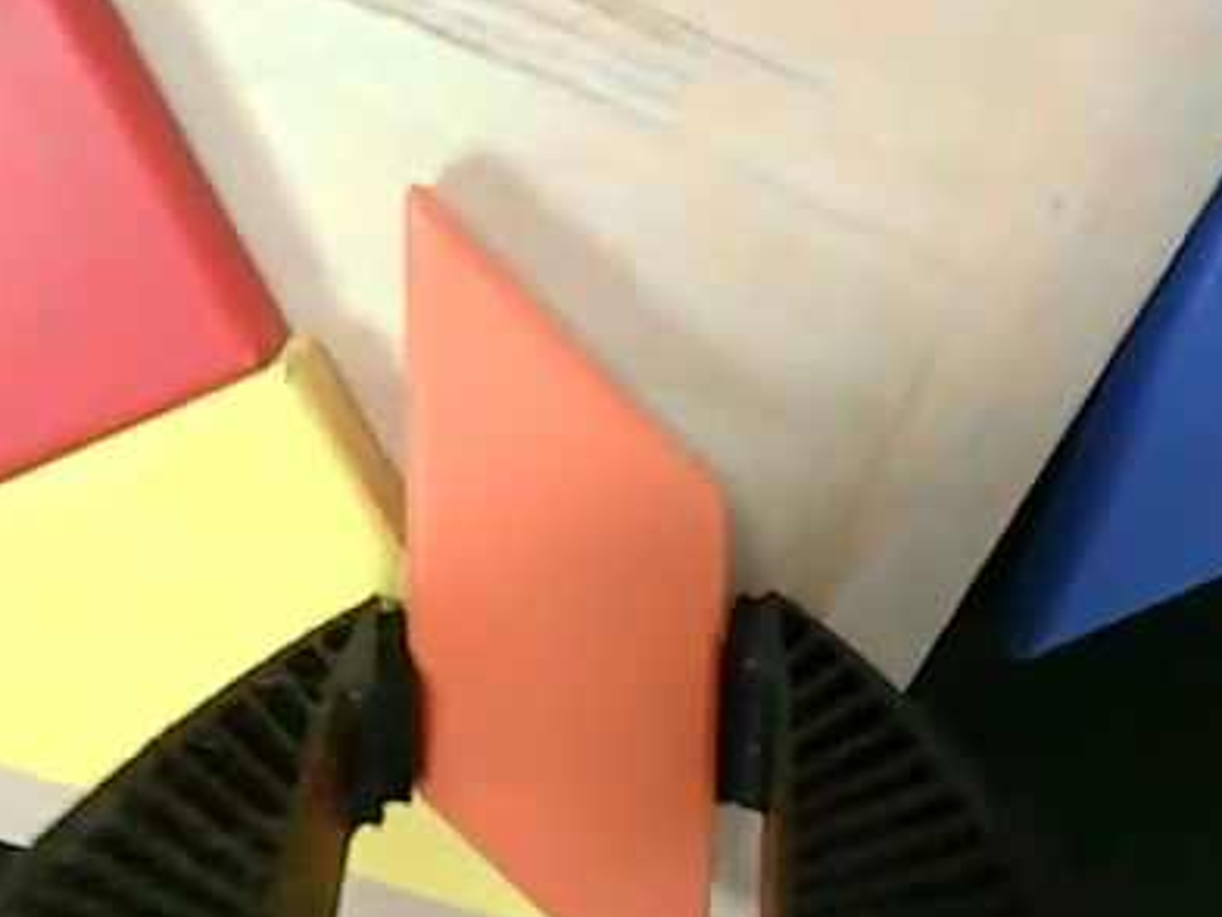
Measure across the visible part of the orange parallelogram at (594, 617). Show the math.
Actual span ≈ 2.7 cm
Edges: (409, 617), (727, 617)
Apparent span = 727 - 409 = 318 px
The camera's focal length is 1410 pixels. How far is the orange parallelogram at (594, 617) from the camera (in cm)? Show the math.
Distance from the camera = focal length × actual span / apparent span = 1410 × 2.7 / 318 = 12.0 cm
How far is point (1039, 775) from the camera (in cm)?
13.8
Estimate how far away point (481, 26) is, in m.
0.108
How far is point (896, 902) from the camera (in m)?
0.092
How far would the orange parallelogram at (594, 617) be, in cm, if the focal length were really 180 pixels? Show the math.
Distance from the camera = focal length × actual span / apparent span = 180 × 2.7 / 318 = 1.5 cm
